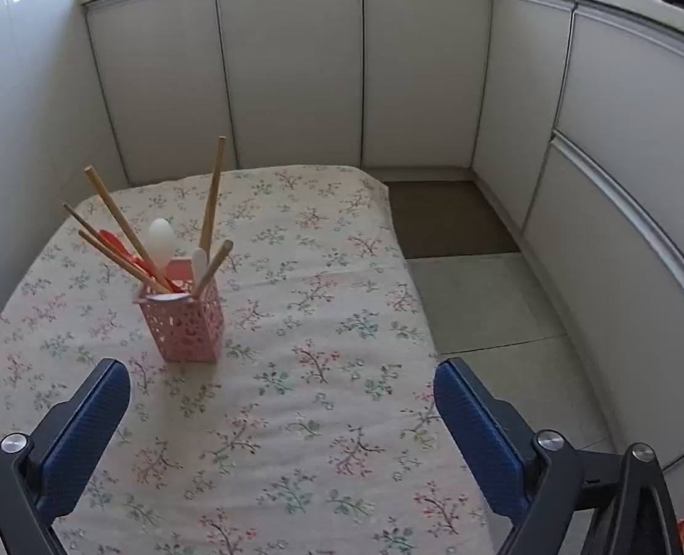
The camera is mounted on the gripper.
Query: How much more distant than the spot at [267, 429] is the spot at [423, 247]? Measure in cm. Round it. Reply in plain English.
Result: Depth difference is 71 cm.
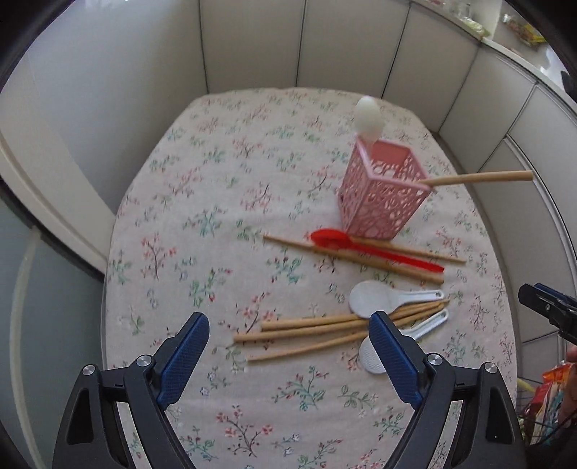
Query: How much more distant than the spot at [400, 344] is the spot at [231, 92]? Measure in cm. Round it. Reply in plain English.
Result: Depth difference is 34 cm.
